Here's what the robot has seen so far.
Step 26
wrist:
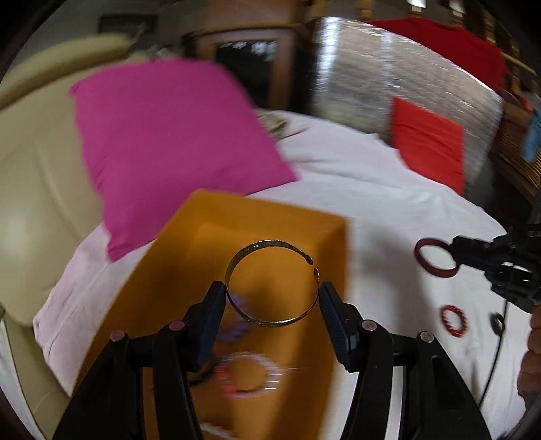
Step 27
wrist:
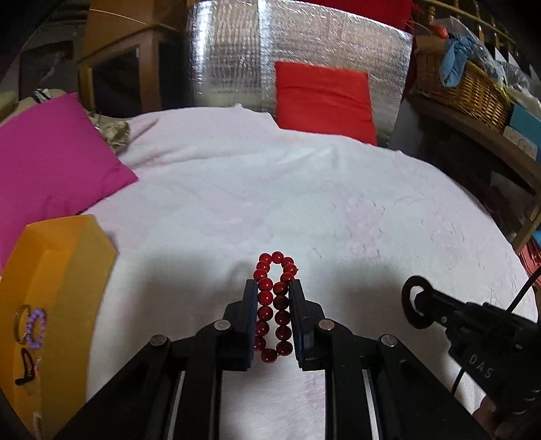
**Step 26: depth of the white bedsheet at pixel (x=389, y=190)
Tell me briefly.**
Its depth is about 45.6 cm.

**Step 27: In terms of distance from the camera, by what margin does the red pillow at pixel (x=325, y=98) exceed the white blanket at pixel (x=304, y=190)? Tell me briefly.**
Around 32.1 cm deeper.

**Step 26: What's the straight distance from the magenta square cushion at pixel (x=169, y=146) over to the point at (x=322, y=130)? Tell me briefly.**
About 43.1 cm apart.

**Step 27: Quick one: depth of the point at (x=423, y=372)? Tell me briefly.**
Roughly 4.4 cm from the viewpoint.

